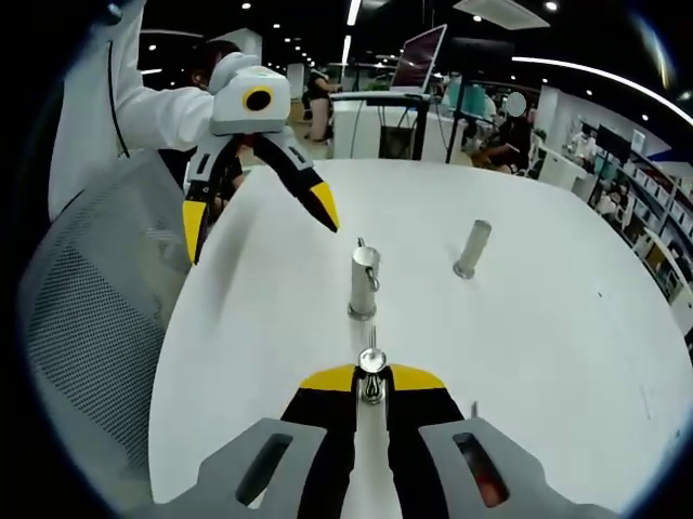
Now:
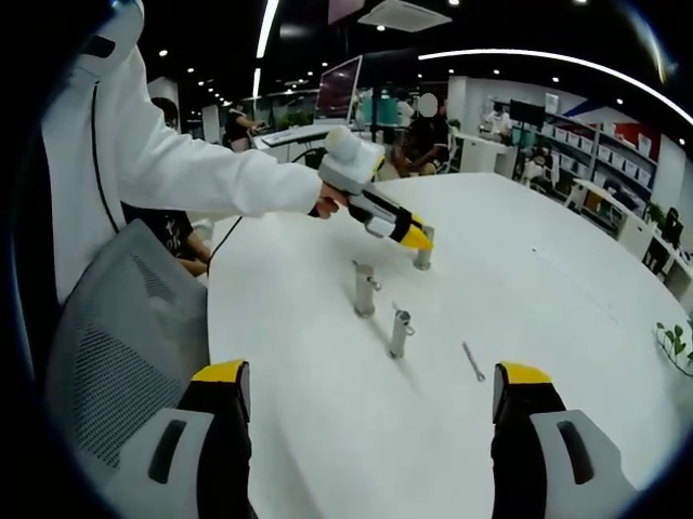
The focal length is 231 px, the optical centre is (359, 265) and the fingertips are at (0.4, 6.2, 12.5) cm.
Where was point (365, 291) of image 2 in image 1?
[362, 285]
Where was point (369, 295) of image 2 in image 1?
[367, 293]
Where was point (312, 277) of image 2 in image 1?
[320, 249]
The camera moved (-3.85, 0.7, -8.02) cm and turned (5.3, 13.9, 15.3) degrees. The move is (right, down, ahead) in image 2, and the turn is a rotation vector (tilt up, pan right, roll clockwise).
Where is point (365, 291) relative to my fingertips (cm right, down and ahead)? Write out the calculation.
Same point in image 1: (362, 285)
Lens distortion: small
With the camera's turn undone = (362, 285) rotated by (-5.3, -13.9, -15.3) degrees = (314, 313)
Shift in x = 314 - 365 = -51 px
Pixels from centre = 314 - 359 = -45 px
Depth = (focal length * move right - pixels from centre * move ahead) / shift = (231 * (-3.85) - (-45) * (-8.02)) / (-51) = (-889.35 - 360.9) / (-51) = -1250.25 / (-51) = 24.5 cm
Right of the camera = (x - centre x) * depth / focal length = (365 - 359) * 24.5 / 231 = 0.6 cm
Down from the camera = (y - centre y) * depth / focal length = (291 - 265) * 24.5 / 231 = 2.8 cm
Offset = (right, down, depth) - fingertips = (0.6, 2.8, 24.5) - (0.4, 6.2, 12.5) = (0.2, -3.4, 12.0) cm
Between the fingers? no
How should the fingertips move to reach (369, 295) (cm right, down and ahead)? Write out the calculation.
Same point in image 1: (367, 293)
Lens distortion: small
With the camera's turn undone = (367, 293) rotated by (-5.3, -13.9, -15.3) degrees = (321, 320)
Shift in x = 321 - 369 = -48 px
Pixels from centre = 321 - 359 = -38 px
Depth = (focal length * move right - pixels from centre * move ahead) / shift = (231 * (-3.85) - (-38) * (-8.02)) / (-48) = (-889.35 - 304.76) / (-48) = -1194.11 / (-48) = 24.9 cm
Right of the camera = (x - centre x) * depth / focal length = (369 - 359) * 24.9 / 231 = 1.1 cm
Down from the camera = (y - centre y) * depth / focal length = (295 - 265) * 24.9 / 231 = 3.2 cm
Offset = (right, down, depth) - fingertips = (1.1, 3.2, 24.9) - (0.4, 6.2, 12.5) = (0.7, -3.0, 12.4) cm
Between the fingers? no
